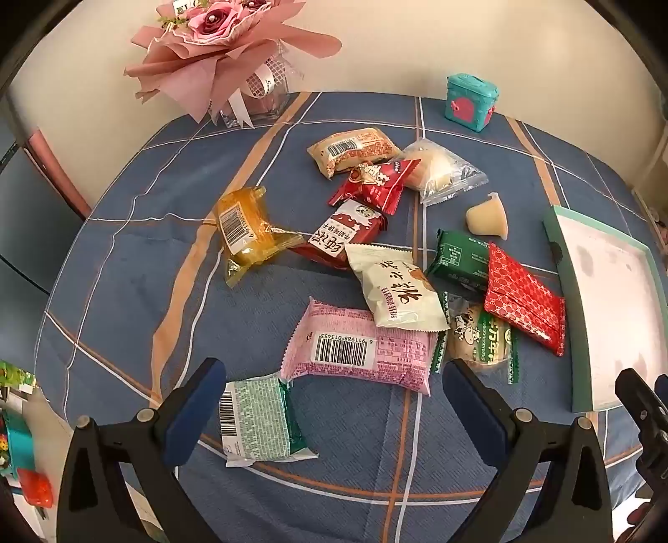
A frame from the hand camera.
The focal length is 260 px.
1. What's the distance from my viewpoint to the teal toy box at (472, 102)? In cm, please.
27.7 cm
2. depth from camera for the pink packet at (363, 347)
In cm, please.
15.9 cm
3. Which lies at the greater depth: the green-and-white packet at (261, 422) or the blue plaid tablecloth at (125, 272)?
the blue plaid tablecloth
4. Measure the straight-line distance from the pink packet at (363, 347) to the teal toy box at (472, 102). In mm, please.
397 mm
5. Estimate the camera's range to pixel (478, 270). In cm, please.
18.4 cm
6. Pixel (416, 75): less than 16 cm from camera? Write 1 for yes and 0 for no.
0
